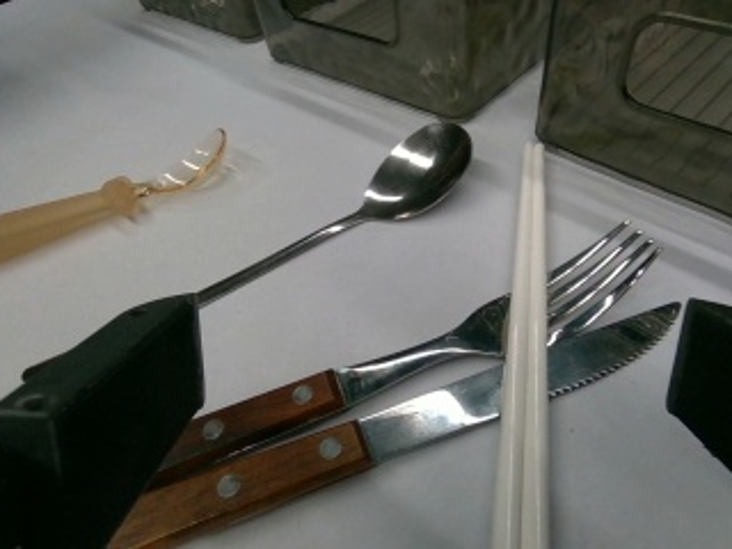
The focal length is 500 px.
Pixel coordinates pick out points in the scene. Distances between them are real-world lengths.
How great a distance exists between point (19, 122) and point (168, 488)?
0.284 m

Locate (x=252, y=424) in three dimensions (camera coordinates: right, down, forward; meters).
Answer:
(-0.032, 0.042, 0.140)

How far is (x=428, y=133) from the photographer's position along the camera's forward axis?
195 mm

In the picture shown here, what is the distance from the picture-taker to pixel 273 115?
26.5cm

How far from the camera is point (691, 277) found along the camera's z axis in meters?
0.157

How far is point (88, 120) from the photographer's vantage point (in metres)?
0.298

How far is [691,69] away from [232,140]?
0.228 metres

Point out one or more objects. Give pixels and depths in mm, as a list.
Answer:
- white chopsticks (522, 344): 145 mm
- wood-handled knife (492, 396): 140 mm
- wood-handled fork (492, 328): 156 mm

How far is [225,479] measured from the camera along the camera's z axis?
0.428 feet

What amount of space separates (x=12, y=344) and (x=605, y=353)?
206 mm

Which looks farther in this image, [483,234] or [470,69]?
[470,69]

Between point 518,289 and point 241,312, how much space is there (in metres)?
0.096

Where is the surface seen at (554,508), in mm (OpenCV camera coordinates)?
(47, 58, 120)

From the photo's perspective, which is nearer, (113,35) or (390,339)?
(390,339)

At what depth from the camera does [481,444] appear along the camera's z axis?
0.439 feet

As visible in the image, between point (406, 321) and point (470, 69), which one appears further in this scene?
point (470, 69)

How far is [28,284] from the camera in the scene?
0.209 m

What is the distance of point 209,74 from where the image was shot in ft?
1.021
